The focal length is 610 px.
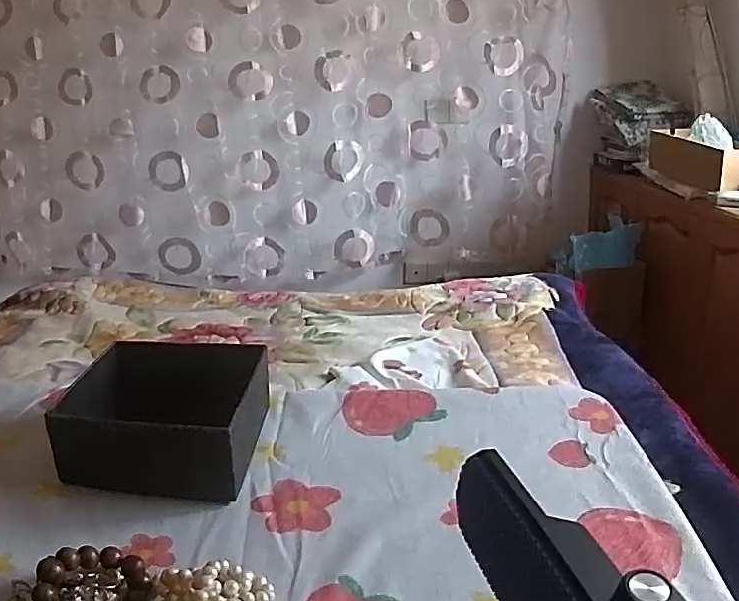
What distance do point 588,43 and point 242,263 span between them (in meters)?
1.59

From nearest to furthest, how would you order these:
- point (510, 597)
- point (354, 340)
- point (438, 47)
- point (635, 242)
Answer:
1. point (510, 597)
2. point (354, 340)
3. point (635, 242)
4. point (438, 47)

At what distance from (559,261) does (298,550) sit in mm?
1829

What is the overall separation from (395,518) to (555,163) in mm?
2100

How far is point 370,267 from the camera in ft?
7.58

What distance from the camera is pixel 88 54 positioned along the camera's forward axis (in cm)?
194.0

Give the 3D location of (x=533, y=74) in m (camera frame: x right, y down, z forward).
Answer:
(0.642, -0.809, 2.111)

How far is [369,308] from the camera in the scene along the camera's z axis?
57.57 inches

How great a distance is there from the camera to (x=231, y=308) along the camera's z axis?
1.46m

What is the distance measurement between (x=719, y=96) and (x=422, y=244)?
1.27 meters

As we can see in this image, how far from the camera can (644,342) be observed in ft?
6.23

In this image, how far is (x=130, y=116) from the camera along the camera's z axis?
2.04 metres

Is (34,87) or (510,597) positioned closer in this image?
(510,597)

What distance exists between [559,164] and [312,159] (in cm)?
94.4

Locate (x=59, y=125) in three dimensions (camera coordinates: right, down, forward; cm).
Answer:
(-113.3, -66.4, 201.1)

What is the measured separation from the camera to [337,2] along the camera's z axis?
1.99 metres

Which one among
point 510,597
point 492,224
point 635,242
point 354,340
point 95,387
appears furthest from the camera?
point 492,224

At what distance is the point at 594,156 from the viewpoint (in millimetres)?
2249

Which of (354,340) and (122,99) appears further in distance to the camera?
(122,99)

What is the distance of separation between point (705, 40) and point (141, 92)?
205.5 centimetres

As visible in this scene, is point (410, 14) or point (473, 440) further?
point (410, 14)

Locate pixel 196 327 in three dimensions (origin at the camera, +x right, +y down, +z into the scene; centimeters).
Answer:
(-39.0, 6.3, 135.1)

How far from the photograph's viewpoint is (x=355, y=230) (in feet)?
7.42
